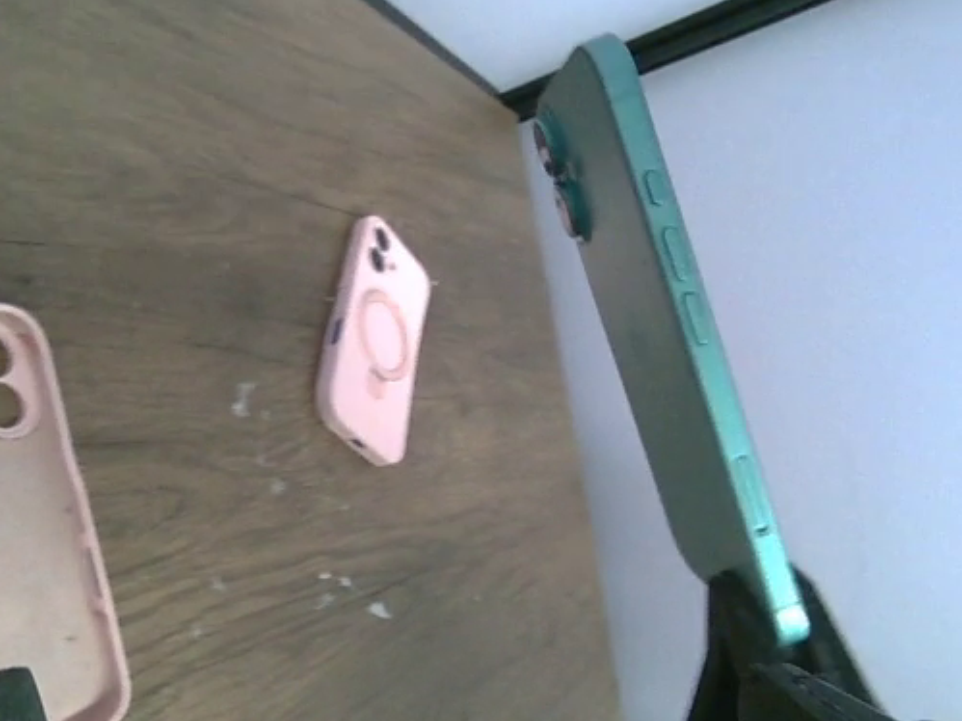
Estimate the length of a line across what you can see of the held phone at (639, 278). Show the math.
Real size ≈ 12.6 cm
Edge pixels: (570, 56), (731, 569)
Apparent size = √((731 - 570)² + (569 - 56)²) = 538 px
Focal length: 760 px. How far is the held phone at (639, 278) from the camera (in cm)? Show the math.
Depth = focal length · real size / apparent size = 760 · 12.6 / 538 = 17.8 cm
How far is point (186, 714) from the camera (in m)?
0.31
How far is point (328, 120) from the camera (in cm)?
47.4
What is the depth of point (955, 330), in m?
0.66
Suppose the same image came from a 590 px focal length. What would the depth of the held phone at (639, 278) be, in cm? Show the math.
Depth = focal length · real size / apparent size = 590 · 12.6 / 538 = 13.8 cm
